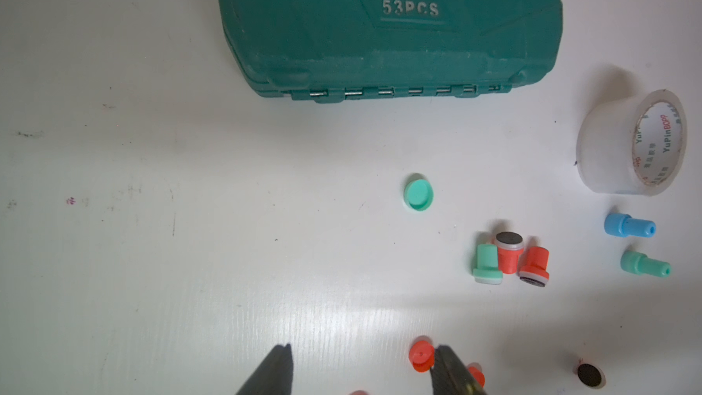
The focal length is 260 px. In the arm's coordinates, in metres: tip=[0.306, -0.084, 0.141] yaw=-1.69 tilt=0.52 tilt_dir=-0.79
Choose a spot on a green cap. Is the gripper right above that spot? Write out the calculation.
Green cap: pixel (417, 194)
Going straight down, the gripper lands at: (311, 265)
Error right in the picture ~ 0.095 m
Error up in the picture ~ 0.054 m
Picture right, in the arm's axes = (cos(yaw), sin(yaw)) = (cos(-1.69), sin(-1.69)) = (-0.119, -0.993)
Picture up, in the arm's axes = (-sin(yaw), cos(yaw)) = (0.993, -0.119)
Move = error right * picture right + error up * picture up = 0.095 * (-0.119, -0.993) + 0.054 * (0.993, -0.119) = (0.042, -0.101) m
Target = tip + move = (0.306, -0.084) + (0.042, -0.101) = (0.348, -0.185) m
Distance to move = sqrt(0.042**2 + (-0.101)**2) = 0.109 m
Lined up (within 0.02 m)? 0.109 >= 0.02, so no
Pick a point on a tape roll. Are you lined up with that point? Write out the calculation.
Tape roll: pixel (633, 130)
Going straight down, the gripper lands at: (311, 265)
Error right in the picture ~ 0.301 m
Error up in the picture ~ 0.111 m
Picture right, in the arm's axes = (cos(yaw), sin(yaw)) = (cos(-1.69), sin(-1.69)) = (-0.119, -0.993)
Picture up, in the arm's axes = (-sin(yaw), cos(yaw)) = (0.993, -0.119)
Move = error right * picture right + error up * picture up = 0.301 * (-0.119, -0.993) + 0.111 * (0.993, -0.119) = (0.074, -0.312) m
Target = tip + move = (0.306, -0.084) + (0.074, -0.312) = (0.380, -0.396) m
Distance to move = sqrt(0.074**2 + (-0.312)**2) = 0.321 m
Lined up (within 0.02 m)? 0.321 >= 0.02, so no
